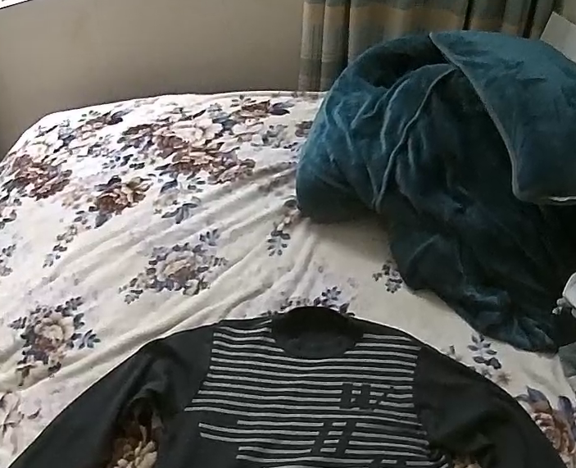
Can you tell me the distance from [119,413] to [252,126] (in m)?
0.986

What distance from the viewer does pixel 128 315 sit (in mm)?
966

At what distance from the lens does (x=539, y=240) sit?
96.6cm

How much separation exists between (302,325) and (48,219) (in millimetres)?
771

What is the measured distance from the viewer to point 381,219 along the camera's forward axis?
114.9 centimetres

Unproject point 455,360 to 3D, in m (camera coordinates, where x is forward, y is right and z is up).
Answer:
(0.864, 0.305, -0.226)

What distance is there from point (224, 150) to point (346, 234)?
1.620 ft

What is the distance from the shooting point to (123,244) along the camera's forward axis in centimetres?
113.2

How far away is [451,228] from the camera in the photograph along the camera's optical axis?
39.13 inches

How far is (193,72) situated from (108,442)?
1540mm

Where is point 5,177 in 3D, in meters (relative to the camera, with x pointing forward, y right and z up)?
(1.453, -0.916, 0.232)

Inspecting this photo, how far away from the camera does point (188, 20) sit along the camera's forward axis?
1803 millimetres

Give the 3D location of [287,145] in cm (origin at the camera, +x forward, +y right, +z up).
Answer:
(142.9, -0.7, 25.3)

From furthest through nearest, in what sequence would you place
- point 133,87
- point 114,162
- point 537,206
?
point 133,87 > point 114,162 > point 537,206

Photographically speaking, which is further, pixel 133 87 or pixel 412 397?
pixel 133 87

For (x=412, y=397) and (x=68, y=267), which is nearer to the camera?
(x=412, y=397)

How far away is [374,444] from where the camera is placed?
0.728 m

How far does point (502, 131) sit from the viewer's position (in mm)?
994

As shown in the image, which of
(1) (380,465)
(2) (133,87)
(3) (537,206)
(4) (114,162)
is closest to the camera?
(1) (380,465)

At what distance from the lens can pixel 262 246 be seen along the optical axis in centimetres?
111.1

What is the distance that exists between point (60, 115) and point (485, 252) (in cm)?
156.9

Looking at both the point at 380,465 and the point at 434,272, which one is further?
the point at 434,272

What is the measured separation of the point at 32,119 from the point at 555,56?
6.591 ft
